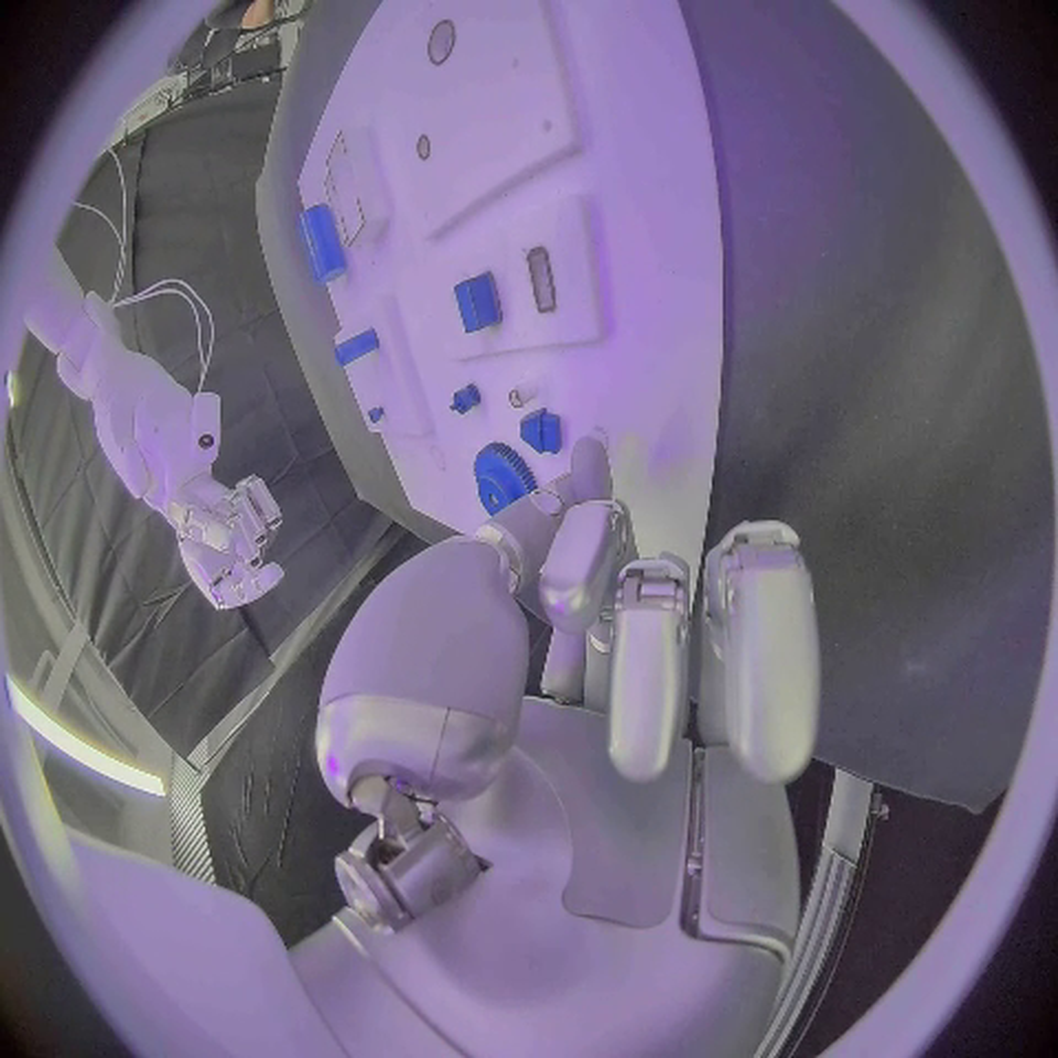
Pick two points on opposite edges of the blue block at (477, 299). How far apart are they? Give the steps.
Physical size ≈ 2.1 cm
Edge pixels: (471, 277), (484, 324)
Size in the image = sqrt((484 - 471)^2 + (324 - 277)^2) = 49 px
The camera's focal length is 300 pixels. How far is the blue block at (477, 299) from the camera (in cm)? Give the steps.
Depth = focal length * physical size / size in the image = 300 * 2.1 / 49 = 12.9 cm
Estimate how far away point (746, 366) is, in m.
0.099
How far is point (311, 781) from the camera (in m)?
0.578
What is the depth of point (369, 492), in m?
0.579
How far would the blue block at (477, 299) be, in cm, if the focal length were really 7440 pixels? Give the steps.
Depth = focal length * physical size / size in the image = 7440 * 2.1 / 49 = 318.9 cm
